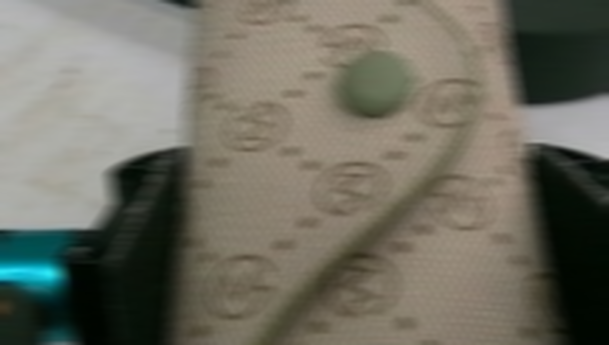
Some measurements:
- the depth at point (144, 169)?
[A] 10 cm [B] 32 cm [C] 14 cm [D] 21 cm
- A
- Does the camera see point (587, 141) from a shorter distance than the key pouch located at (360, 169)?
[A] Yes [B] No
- B
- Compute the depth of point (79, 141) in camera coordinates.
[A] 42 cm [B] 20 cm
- B
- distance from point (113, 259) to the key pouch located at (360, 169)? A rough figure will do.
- 4 cm.
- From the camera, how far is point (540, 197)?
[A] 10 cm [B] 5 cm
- A
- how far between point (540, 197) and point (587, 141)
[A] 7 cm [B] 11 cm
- B
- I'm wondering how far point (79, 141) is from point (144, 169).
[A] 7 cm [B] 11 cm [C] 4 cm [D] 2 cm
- B
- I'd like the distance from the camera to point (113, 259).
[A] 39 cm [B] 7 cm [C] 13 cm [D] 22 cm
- B
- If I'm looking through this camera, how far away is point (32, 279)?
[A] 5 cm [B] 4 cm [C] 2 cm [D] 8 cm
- D
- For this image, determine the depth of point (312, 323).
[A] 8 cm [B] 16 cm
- A
